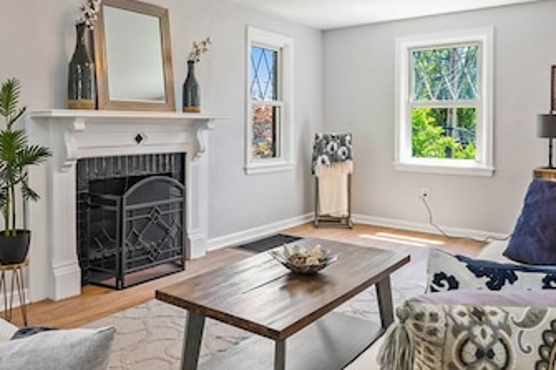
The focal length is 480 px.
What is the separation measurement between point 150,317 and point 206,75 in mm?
2206

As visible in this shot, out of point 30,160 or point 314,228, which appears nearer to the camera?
point 30,160

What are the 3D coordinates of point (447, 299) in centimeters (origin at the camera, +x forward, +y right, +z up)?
(100, 33, -22)

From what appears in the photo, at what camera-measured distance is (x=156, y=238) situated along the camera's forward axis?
3697 mm

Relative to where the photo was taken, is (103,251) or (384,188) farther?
(384,188)

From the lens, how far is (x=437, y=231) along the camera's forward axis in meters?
5.23

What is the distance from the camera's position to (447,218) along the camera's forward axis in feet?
17.0

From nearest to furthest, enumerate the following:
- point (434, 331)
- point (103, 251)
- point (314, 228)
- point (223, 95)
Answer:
point (434, 331) → point (103, 251) → point (223, 95) → point (314, 228)

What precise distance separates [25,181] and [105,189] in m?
0.86

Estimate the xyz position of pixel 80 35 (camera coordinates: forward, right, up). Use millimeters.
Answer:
(3043, -1326, 1000)

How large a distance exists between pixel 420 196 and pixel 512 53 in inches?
65.6

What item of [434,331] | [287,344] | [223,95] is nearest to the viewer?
[434,331]

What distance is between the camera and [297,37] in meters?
5.30

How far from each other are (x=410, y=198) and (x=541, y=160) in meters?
1.29

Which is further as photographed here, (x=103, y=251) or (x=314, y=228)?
(x=314, y=228)

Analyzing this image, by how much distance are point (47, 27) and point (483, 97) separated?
403 cm

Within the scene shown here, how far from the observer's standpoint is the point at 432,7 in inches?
183

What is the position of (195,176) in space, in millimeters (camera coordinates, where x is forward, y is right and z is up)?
(4110, -723, 82)

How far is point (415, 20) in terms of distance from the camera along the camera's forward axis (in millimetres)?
5103

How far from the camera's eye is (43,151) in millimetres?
2608

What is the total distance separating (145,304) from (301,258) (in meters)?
1.30

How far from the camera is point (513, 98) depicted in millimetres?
4713

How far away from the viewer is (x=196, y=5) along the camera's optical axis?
13.1 ft
